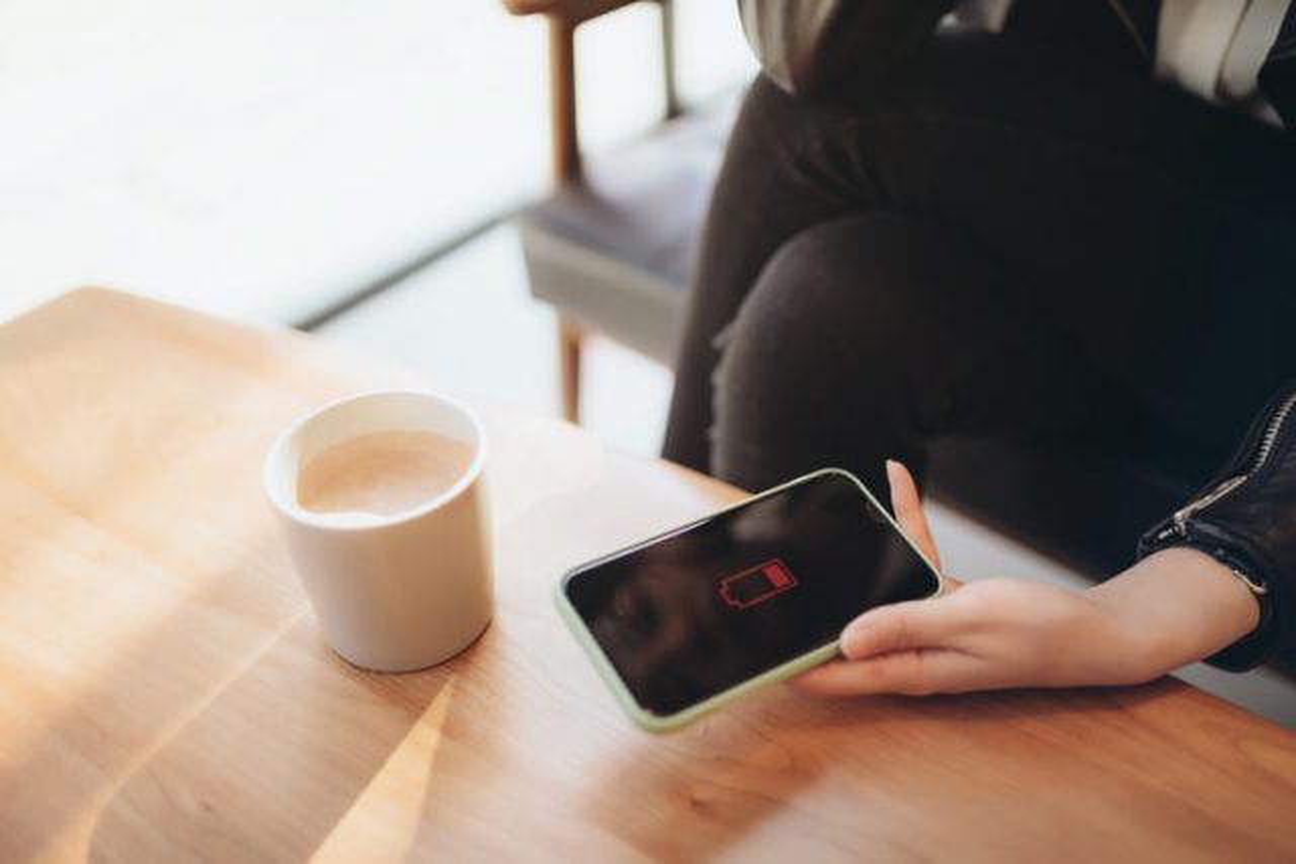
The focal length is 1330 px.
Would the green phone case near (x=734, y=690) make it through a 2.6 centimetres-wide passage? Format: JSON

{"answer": false}

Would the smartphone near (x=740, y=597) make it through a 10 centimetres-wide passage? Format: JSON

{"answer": true}

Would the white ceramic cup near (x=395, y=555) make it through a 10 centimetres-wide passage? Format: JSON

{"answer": true}

